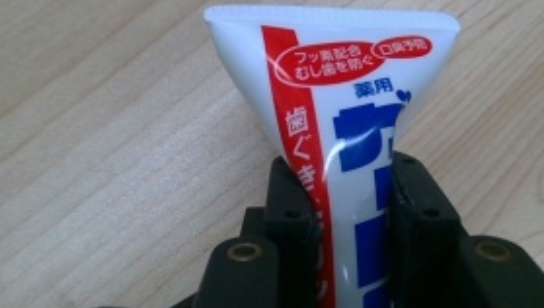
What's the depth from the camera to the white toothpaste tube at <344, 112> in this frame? 8.5cm
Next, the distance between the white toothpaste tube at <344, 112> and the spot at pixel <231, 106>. 6.2cm
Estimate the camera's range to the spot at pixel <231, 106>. 14.0cm
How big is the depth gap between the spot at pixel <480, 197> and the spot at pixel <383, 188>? 5.2cm
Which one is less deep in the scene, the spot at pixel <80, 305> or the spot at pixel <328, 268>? the spot at pixel <328, 268>
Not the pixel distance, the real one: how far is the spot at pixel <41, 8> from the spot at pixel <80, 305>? 9.6cm
